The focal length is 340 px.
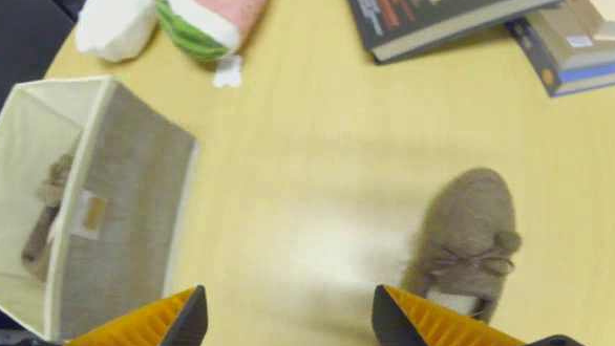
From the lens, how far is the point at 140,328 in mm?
98

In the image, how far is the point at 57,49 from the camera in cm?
79.7

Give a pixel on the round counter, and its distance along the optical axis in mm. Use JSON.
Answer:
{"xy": [331, 117], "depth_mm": 375}

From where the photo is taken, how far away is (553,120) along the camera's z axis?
0.314 meters

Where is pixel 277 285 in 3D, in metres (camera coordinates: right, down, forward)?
(-0.029, 0.128, 0.317)

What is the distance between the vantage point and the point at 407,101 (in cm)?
36.4

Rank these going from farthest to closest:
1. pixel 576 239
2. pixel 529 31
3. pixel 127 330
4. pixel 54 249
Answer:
1. pixel 529 31
2. pixel 576 239
3. pixel 54 249
4. pixel 127 330

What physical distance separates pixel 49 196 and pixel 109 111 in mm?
187

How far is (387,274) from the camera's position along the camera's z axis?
30.1 cm

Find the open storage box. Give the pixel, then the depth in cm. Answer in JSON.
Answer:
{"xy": [80, 203], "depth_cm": 22.0}

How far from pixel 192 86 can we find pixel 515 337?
525 millimetres

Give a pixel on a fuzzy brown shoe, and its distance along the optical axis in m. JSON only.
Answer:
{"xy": [467, 235], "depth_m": 0.220}

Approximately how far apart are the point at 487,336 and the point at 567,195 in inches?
11.61

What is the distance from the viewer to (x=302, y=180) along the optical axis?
13.90 inches

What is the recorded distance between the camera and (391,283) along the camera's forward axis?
29.7 cm

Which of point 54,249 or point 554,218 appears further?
point 554,218

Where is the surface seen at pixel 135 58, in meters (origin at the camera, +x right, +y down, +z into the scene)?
(-0.292, -0.218, 0.489)

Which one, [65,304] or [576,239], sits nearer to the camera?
[65,304]

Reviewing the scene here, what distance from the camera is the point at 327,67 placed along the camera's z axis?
40.1cm

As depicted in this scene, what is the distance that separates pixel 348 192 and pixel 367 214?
3.2 cm
